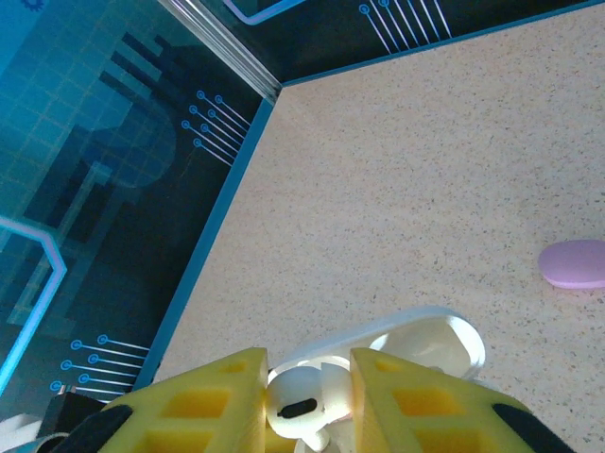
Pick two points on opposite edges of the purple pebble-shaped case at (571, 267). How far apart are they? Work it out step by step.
Actual span ≈ 4.3 cm
Edges: (571, 241), (571, 289)
Span in the image = 289 - 241 = 48 px
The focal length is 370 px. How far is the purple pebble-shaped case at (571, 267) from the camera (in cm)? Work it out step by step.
Distance from the camera = focal length * actual span / span in the image = 370 * 4.3 / 48 = 33.1 cm
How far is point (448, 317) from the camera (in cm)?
8.9
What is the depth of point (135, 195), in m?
0.705
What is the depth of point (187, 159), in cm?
77.2
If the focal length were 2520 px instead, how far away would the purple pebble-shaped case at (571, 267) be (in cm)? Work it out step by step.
Distance from the camera = focal length * actual span / span in the image = 2520 * 4.3 / 48 = 225.8 cm
